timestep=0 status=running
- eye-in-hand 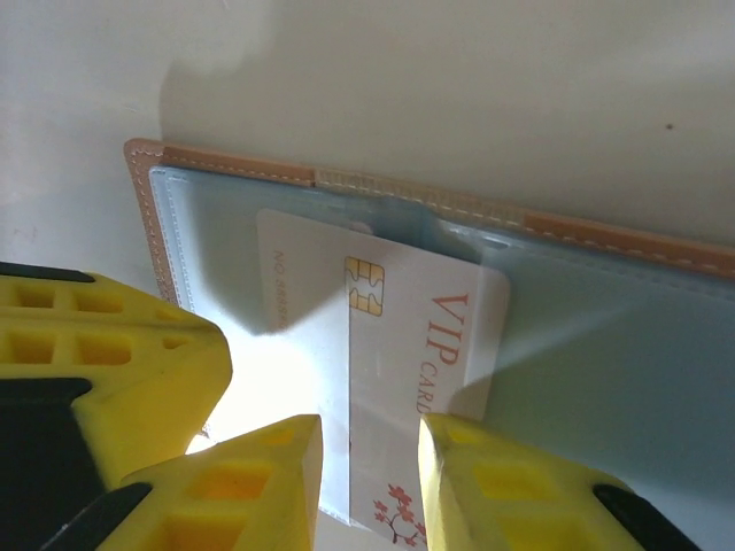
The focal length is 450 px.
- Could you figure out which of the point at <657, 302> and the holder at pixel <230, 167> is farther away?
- the holder at pixel <230, 167>
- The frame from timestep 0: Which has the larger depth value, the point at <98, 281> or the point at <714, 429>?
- the point at <98, 281>
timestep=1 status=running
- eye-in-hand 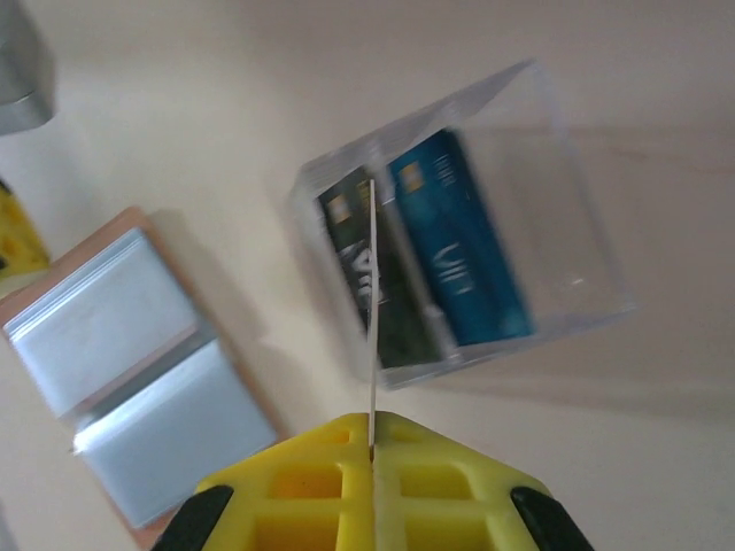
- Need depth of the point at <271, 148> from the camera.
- 237mm
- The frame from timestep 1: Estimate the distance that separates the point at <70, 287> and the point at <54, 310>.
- 15mm
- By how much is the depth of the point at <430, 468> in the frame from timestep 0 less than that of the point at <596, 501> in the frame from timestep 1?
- 145mm
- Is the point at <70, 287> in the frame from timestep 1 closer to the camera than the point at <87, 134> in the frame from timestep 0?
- nope
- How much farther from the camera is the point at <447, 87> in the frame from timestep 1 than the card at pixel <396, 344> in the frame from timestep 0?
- 134mm
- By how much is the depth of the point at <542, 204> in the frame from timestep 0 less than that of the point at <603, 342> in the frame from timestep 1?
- 149mm
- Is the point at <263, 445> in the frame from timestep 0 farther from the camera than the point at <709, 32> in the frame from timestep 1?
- nope
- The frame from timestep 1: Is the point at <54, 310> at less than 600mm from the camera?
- yep
